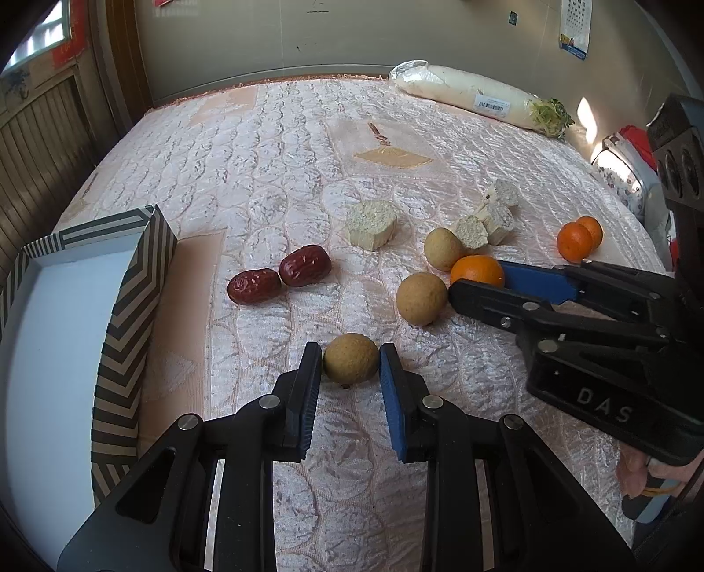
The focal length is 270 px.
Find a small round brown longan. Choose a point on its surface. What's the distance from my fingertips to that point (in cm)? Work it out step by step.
Where the fingertips would meet: pixel (347, 358), depth ≈ 13.1 cm
Small round brown longan: pixel (350, 358), depth ≈ 11.0 cm
Forward = object depth - fingertip depth = 11.0 - 13.1 = -2.1 cm
Right of the fingertips ≈ 0.1 cm
Down from the fingertips ≈ -0.5 cm
Straight-line distance = √(forward² + right² + down²) = √((-2.1)² + 0.1² + (-0.5)²) = 2.2 cm
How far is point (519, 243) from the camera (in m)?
0.179
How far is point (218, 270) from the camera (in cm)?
15.2
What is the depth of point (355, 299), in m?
0.146
